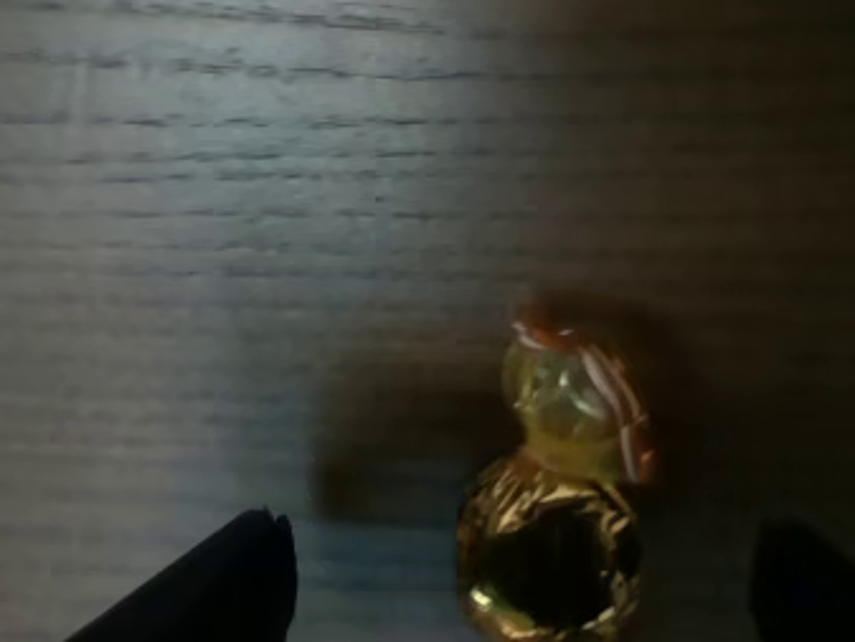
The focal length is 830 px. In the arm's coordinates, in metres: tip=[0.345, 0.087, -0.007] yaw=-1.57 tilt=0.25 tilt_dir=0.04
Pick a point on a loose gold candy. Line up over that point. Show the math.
Loose gold candy: pixel (551, 531)
Going straight down, the gripper lands at: (536, 519)
Error right in the picture ~ 0.002 m
Error up in the picture ~ 0.002 m
Picture right, in the arm's axes = (cos(yaw), sin(yaw)) = (cos(-1.57), sin(-1.57)) = (0.001, -1.000)
Picture up, in the arm's axes = (-sin(yaw), cos(yaw)) = (1.000, 0.001)
Move = error right * picture right + error up * picture up = 0.002 * (0.001, -1.000) + 0.002 * (1.000, 0.001) = (0.002, -0.002) m
Goal = tip + move = (0.345, 0.087) + (0.002, -0.002) = (0.347, 0.085) m
Length of the move = sqrt(0.002**2 + (-0.002)**2) = 0.003 m
Already lined up (within 0.02 m)? 0.003 < 0.02, so yes
